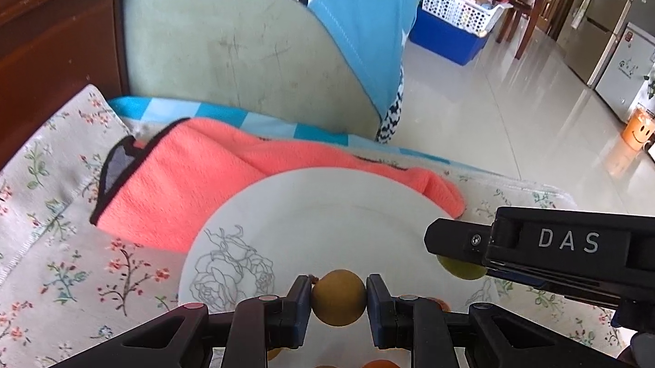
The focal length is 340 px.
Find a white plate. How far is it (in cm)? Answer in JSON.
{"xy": [317, 222], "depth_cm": 23.6}
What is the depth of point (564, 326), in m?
0.230
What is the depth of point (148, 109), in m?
0.315
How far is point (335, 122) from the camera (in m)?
0.356
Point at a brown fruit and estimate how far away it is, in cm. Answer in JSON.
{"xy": [340, 295], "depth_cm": 13.8}
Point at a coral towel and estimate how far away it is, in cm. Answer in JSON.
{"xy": [159, 191], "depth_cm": 20.9}
